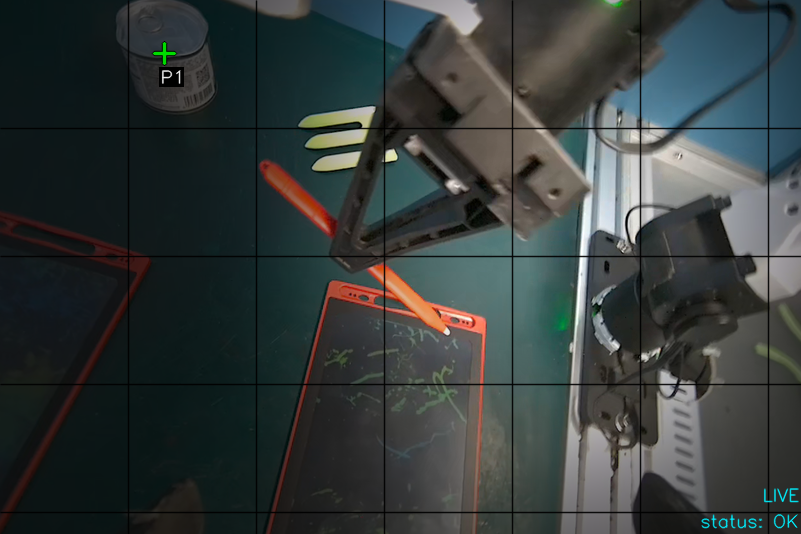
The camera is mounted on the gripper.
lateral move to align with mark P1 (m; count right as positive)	-0.214
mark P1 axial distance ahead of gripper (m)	0.333
